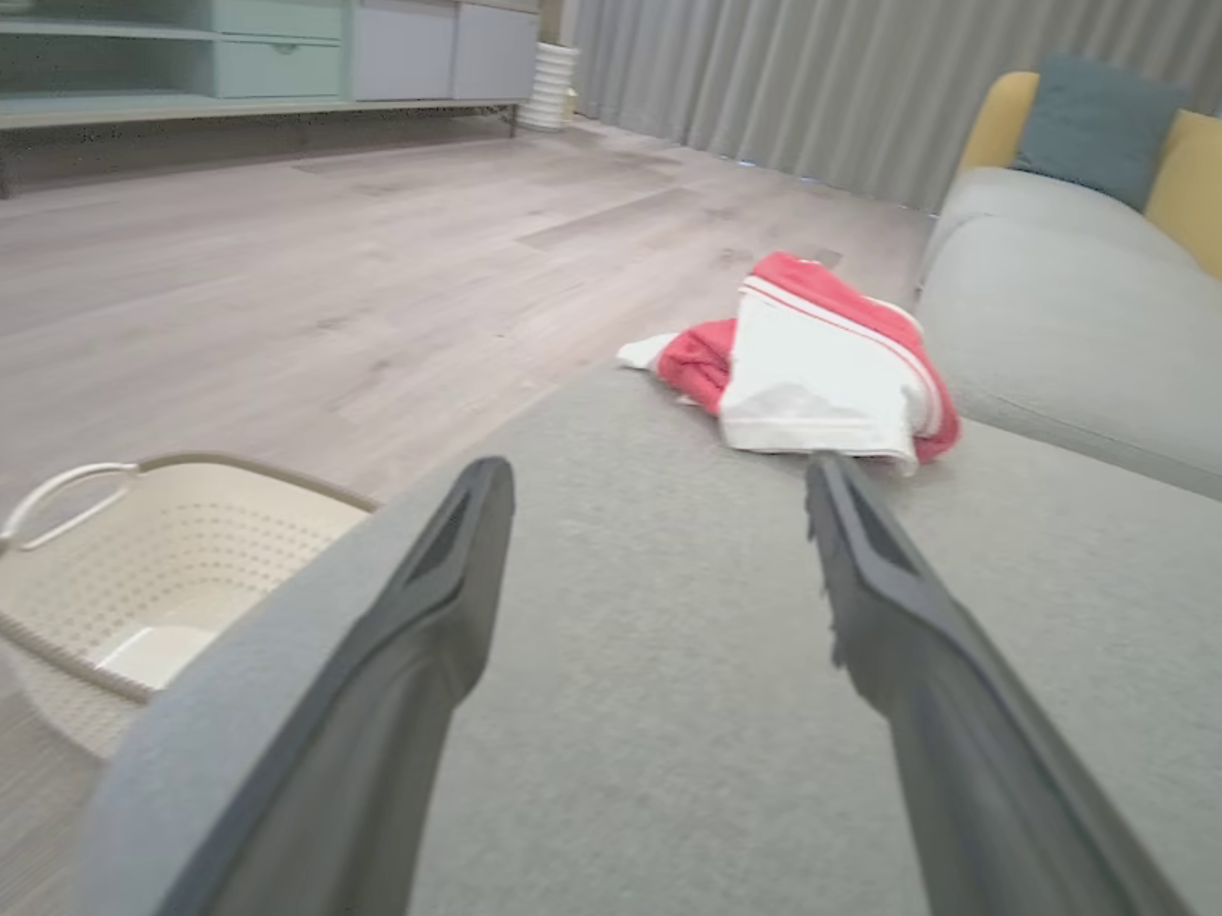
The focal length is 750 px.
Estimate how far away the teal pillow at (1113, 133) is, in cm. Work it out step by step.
Real span: about 43.7 cm
Endpoints: (1032, 106), (1160, 149)
Span in the image = sqrt((1160 - 1032)^2 + (149 - 106)^2) = 135 px
Distance from the camera = focal length * real span / span in the image = 750 * 43.7 / 135 = 242.8 cm
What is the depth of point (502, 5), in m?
2.73
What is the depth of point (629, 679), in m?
0.27
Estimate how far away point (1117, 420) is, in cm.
66.8
